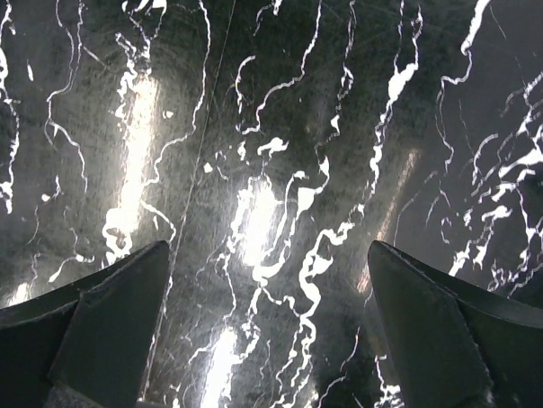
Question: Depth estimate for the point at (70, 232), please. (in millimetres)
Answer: 294 millimetres from the camera.

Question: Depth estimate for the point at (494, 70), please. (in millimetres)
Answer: 248 millimetres from the camera.

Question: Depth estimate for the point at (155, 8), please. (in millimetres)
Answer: 237 millimetres from the camera.

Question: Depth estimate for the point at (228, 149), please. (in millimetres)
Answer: 269 millimetres from the camera.

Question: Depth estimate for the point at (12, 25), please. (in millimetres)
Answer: 242 millimetres from the camera.

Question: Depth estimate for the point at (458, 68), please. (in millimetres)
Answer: 248 millimetres from the camera.

